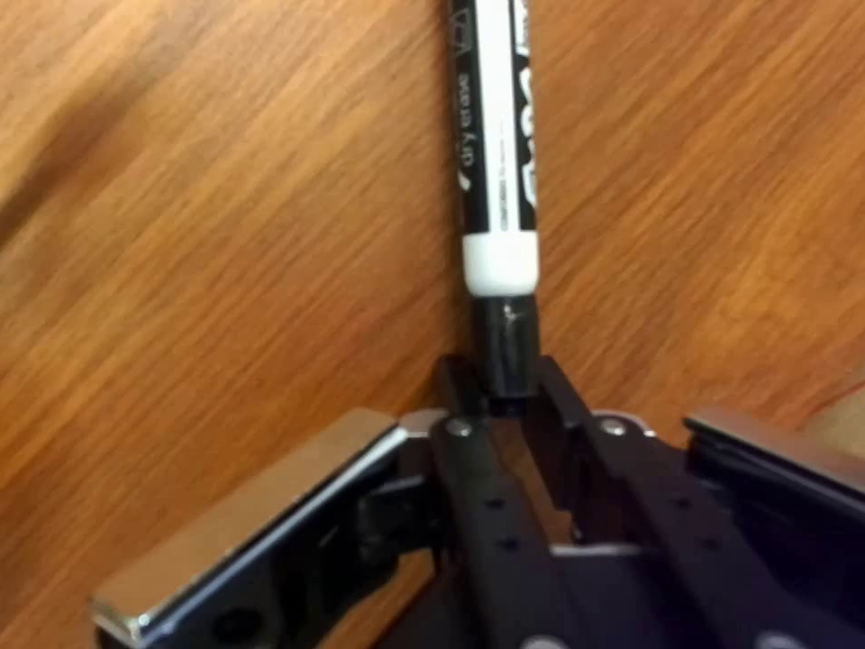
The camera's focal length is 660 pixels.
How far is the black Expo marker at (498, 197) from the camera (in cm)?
15.4
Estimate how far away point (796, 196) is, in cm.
18.6
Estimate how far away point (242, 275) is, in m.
0.162
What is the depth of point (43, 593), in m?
0.165
